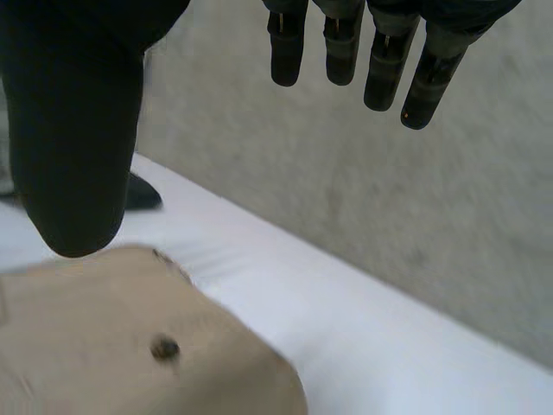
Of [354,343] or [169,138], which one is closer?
[354,343]

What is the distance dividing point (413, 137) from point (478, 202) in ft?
0.48

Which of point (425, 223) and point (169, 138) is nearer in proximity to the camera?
point (425, 223)

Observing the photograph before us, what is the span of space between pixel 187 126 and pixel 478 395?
0.76 m

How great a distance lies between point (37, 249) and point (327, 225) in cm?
47.0

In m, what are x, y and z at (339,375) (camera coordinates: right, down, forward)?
(0.067, 0.175, 0.346)

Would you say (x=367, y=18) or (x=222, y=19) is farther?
(x=222, y=19)

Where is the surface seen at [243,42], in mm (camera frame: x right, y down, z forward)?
(-66, -352, 737)

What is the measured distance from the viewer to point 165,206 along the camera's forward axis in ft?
2.06

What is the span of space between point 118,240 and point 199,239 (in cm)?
12.6

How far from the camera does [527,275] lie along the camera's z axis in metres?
0.51

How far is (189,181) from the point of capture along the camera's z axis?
846 mm

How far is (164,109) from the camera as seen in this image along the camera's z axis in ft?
2.88

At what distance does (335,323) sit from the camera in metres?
0.44

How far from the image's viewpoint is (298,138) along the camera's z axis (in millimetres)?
686

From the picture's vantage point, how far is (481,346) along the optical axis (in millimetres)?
517

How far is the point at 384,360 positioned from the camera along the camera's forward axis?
395 mm

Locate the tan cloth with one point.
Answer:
[112,346]
